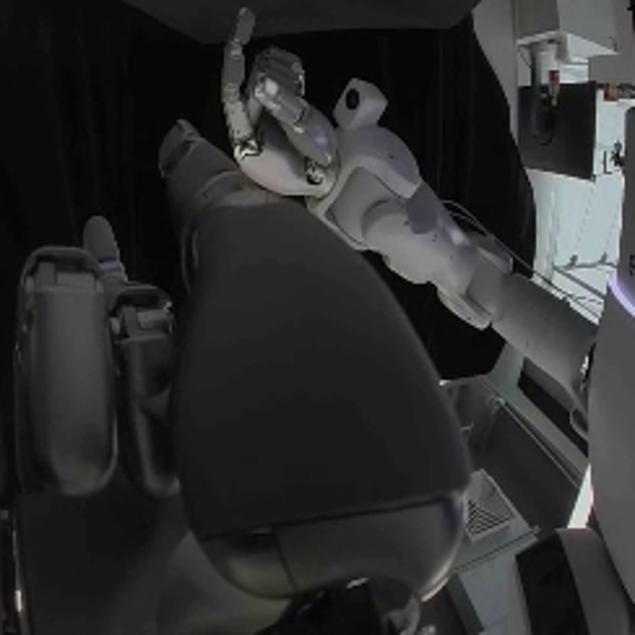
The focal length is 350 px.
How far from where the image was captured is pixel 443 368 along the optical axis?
5.067 ft

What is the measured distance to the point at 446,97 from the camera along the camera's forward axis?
4.046 feet

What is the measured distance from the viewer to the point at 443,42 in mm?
1127

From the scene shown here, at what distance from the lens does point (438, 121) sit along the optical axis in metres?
1.259

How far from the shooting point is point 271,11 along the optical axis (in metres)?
0.577

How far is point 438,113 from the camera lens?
1.244m

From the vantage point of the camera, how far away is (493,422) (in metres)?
3.002

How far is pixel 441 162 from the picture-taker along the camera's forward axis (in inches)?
52.30

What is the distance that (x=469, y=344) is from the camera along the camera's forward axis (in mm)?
1540
